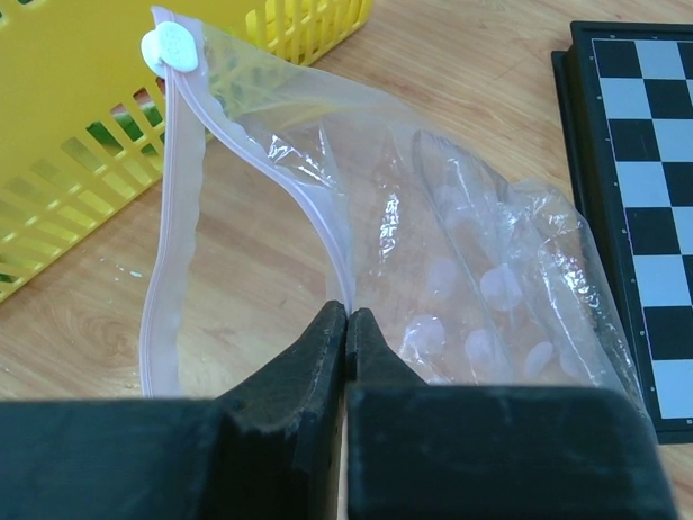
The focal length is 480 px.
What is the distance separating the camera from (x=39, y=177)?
25.1 cm

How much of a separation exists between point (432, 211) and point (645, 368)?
0.172m

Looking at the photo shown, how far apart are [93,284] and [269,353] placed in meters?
0.133

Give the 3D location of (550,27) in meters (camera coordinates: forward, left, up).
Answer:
(0.416, -0.181, 0.206)

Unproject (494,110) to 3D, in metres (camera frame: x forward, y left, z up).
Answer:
(0.391, -0.122, 0.123)

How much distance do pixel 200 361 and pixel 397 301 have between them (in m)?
0.140

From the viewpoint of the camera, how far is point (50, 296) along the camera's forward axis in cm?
34.1

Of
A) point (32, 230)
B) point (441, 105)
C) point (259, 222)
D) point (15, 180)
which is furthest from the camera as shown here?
point (441, 105)

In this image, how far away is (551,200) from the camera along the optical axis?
343 mm

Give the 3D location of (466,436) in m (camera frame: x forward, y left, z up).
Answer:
(0.032, -0.008, -0.012)

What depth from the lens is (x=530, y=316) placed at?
31.2 cm

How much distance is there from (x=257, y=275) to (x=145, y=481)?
0.322 metres

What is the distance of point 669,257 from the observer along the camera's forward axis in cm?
32.3

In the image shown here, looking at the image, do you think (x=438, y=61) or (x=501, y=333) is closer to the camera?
(x=501, y=333)

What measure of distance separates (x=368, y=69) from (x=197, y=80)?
280 millimetres

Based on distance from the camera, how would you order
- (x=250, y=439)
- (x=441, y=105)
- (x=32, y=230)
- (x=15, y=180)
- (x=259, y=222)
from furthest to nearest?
(x=441, y=105) > (x=259, y=222) > (x=32, y=230) > (x=15, y=180) > (x=250, y=439)

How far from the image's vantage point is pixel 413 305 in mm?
313

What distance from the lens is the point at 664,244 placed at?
1.067 feet

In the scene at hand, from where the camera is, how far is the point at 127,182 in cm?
32.3

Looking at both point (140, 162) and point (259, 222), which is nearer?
point (140, 162)

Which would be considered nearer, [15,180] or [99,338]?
[15,180]

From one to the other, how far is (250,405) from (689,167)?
388 mm

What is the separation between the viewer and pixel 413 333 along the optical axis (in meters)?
0.308
